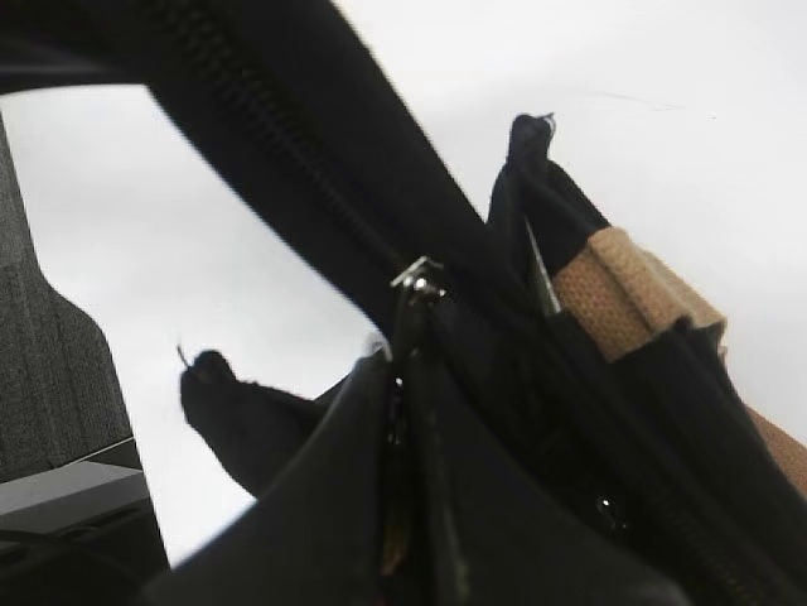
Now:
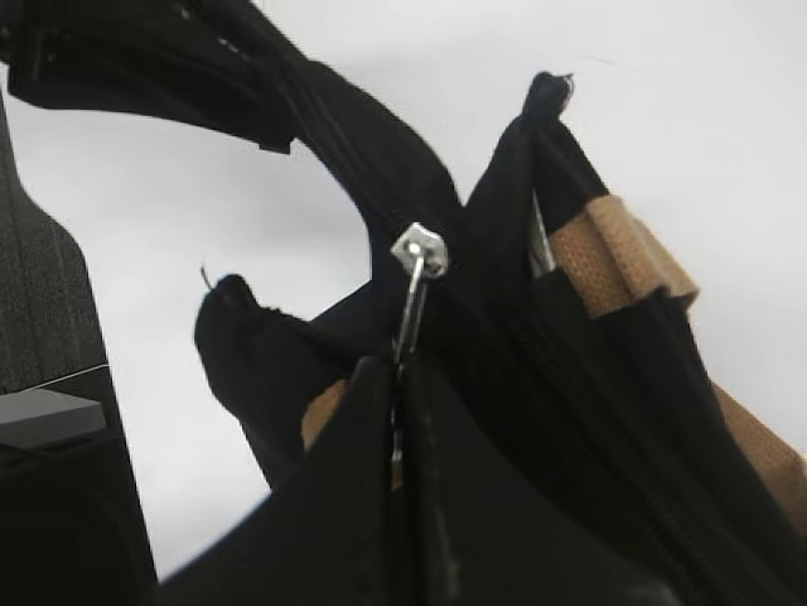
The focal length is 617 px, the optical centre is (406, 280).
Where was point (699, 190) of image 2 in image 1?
[722, 210]
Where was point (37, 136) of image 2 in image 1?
[55, 221]
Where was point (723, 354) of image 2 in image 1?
[768, 381]
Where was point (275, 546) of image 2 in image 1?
on the gripper
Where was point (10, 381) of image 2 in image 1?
[56, 455]
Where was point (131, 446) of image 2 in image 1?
[162, 525]
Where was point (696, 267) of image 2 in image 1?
[729, 290]
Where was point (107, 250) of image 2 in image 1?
[128, 326]
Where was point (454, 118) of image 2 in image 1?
[461, 161]
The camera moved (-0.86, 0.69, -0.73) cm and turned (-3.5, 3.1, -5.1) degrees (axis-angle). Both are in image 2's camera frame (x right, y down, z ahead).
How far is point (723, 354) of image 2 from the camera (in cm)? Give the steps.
Match in image 1: (768, 381)
Lens distortion: small
With the camera's turn undone = (768, 381) rotated by (3.5, -3.1, 5.1) degrees = (713, 369)
Shift in y = 369 - 354 = 15 px
Pixels from centre = 369 - 280 = 89 px
Depth = (focal length * move down - pixels from centre * move ahead) / shift = (617 * 0.69 - 89 * (-0.73)) / 15 = (425.73 - (-64.97)) / 15 = 490.7 / 15 = 32.7 cm
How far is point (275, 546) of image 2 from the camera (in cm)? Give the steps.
Match in image 1: it moves with the camera, so can't triangulate
Depth ~ 6.4 cm
